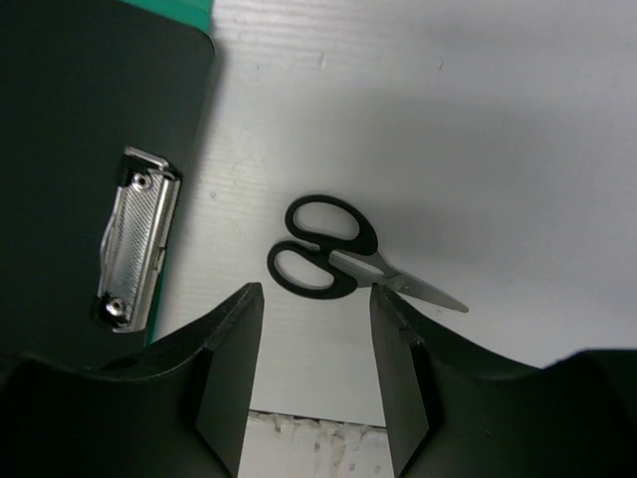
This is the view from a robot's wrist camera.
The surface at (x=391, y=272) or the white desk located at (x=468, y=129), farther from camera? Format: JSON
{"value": "surface at (x=391, y=272)"}

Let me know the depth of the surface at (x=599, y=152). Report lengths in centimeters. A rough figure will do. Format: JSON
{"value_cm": 19}

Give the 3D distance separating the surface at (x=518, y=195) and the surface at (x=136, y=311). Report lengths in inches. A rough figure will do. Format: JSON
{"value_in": 8}

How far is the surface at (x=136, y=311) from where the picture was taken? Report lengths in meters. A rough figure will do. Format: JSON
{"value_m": 0.21}

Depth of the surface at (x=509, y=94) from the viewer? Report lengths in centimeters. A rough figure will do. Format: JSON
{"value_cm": 18}

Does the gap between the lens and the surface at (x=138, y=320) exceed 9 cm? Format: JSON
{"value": true}

